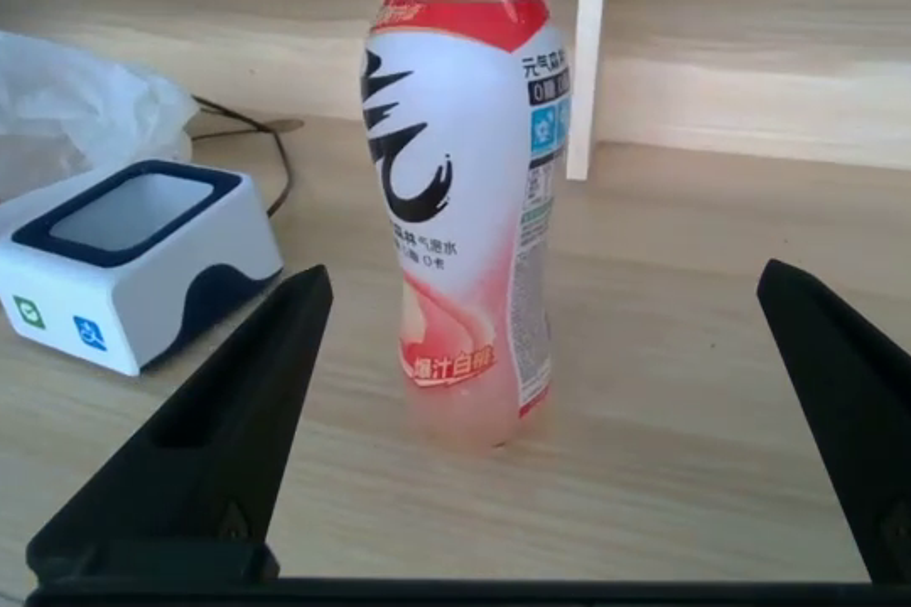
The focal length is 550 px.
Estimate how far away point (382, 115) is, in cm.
15.3
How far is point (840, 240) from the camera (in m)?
0.369
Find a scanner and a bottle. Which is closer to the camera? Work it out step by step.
Scanner: pixel (127, 262), depth ≈ 25.7 cm
Bottle: pixel (469, 220), depth ≈ 16.7 cm
Compare the depths: 16.7 < 25.7
Closer: bottle
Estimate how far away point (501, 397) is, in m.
0.214
